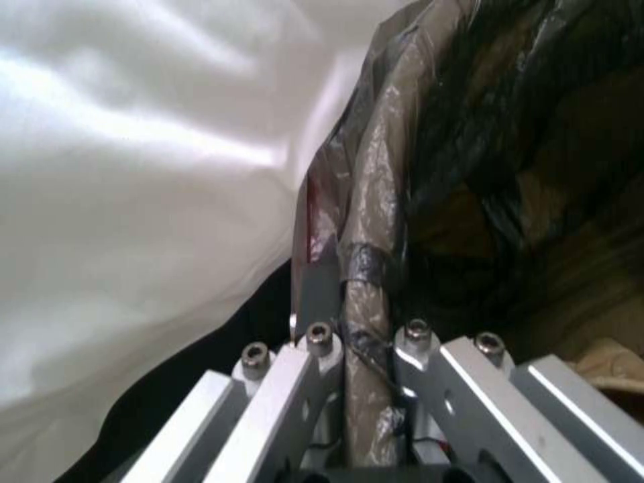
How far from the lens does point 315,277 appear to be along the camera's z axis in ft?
0.39

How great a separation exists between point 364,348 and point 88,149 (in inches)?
6.97

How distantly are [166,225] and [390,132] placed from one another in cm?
15.8

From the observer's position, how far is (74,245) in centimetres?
18.9

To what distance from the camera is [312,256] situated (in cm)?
13.0

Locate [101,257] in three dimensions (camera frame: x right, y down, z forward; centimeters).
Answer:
(-13.3, 0.6, 19.8)

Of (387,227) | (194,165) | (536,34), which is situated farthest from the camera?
(194,165)

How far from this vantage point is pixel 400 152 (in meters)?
0.12

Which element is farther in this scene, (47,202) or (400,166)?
(47,202)

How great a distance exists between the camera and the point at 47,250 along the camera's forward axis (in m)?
0.18

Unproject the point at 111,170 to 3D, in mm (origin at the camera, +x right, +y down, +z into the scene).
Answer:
(-122, -32, 190)

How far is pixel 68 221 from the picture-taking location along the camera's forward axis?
185 millimetres

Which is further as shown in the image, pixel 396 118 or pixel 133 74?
pixel 133 74

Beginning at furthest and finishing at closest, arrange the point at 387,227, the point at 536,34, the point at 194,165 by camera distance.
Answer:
the point at 194,165 > the point at 536,34 > the point at 387,227

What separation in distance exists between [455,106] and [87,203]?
8.05 inches

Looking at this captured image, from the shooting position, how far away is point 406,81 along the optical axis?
0.395 ft

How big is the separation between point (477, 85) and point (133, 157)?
19.1 cm

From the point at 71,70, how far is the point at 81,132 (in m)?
0.02

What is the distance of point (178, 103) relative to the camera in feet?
0.65

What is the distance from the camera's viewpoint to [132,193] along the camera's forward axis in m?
0.20

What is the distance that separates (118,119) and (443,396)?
198 millimetres

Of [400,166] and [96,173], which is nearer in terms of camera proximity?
[400,166]

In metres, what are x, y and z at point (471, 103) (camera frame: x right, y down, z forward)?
(0.075, -0.052, 0.161)
